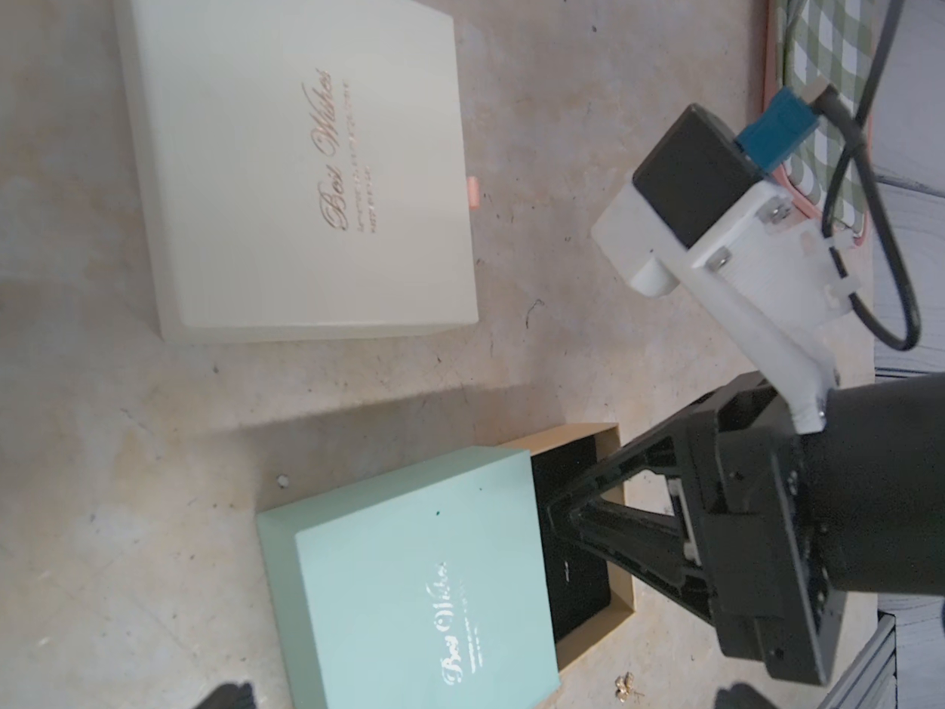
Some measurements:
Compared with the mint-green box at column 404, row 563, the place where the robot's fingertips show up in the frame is lower.
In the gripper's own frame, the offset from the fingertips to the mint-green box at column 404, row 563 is 2.0 cm left, 2.1 cm down and 5.8 cm forward.
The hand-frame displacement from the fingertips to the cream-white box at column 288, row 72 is 4.8 cm left, 10.3 cm up and 9.7 cm forward.
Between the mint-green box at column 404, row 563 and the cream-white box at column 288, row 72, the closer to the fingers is the mint-green box.
